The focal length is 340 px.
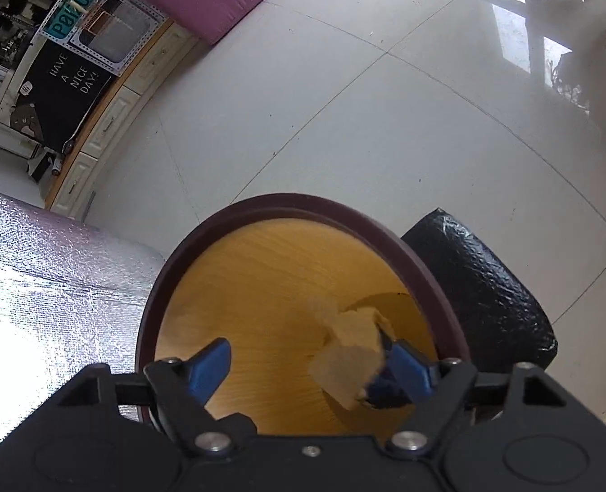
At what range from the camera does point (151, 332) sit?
21.9 cm

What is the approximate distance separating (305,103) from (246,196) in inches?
13.32

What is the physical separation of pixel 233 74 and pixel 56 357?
50.41 inches

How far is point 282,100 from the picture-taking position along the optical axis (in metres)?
1.03

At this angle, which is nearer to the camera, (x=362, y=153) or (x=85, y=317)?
(x=85, y=317)

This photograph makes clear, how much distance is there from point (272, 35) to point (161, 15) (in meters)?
0.72

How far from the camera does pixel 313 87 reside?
97.0cm

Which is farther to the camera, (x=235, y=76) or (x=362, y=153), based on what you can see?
(x=235, y=76)

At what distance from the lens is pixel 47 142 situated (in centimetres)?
155.5

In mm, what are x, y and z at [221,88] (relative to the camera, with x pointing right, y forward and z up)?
(-340, 1259, 656)

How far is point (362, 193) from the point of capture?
2.565 feet

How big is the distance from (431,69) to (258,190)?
60.0 cm

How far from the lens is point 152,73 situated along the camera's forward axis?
5.131ft

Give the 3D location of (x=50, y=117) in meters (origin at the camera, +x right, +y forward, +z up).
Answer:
(-1.491, 1.453, 0.777)

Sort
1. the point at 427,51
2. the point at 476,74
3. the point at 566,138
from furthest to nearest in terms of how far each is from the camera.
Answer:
the point at 427,51, the point at 476,74, the point at 566,138

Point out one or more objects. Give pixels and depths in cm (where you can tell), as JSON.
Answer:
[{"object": "black crinkled bag", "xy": [486, 292], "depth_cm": 35.8}, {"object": "tissue", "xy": [351, 354]}]

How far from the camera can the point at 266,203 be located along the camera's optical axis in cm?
17.9

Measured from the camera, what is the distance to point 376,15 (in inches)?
36.31
